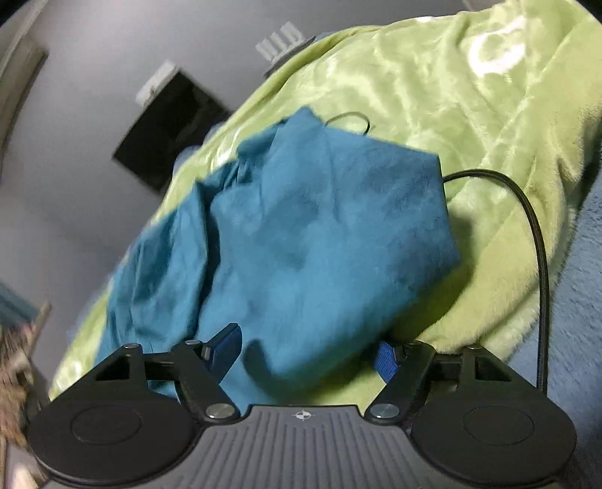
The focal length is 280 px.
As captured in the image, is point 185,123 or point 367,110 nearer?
point 367,110

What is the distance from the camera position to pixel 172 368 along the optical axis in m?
0.080

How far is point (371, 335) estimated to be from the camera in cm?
12.4

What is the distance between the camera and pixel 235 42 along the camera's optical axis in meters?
1.411

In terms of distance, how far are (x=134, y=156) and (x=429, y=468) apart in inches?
85.24

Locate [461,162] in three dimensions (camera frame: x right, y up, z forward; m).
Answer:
(0.113, 0.073, 0.166)

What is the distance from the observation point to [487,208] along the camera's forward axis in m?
0.129

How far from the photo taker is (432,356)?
85mm

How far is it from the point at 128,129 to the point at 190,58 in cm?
70.9

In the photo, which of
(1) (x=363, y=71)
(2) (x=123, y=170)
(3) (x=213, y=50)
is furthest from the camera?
(2) (x=123, y=170)

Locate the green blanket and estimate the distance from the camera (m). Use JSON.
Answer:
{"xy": [433, 94], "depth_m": 0.222}

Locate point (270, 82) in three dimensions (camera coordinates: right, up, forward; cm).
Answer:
(-8.9, 49.4, 62.8)

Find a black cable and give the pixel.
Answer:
(534, 233)

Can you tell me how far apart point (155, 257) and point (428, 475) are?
0.393 meters

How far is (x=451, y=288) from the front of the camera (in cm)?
12.5

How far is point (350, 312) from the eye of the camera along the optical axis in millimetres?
124

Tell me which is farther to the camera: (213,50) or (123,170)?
(123,170)

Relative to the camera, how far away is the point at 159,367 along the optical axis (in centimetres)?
8.0

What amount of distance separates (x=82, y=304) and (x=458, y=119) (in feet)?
8.426
